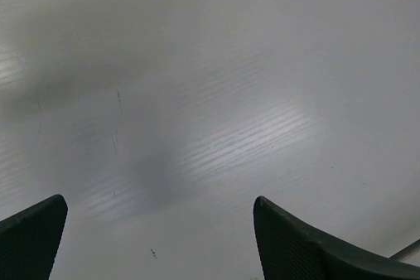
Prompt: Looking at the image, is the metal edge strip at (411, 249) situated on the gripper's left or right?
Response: right

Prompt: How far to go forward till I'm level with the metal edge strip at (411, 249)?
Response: 10.1 centimetres

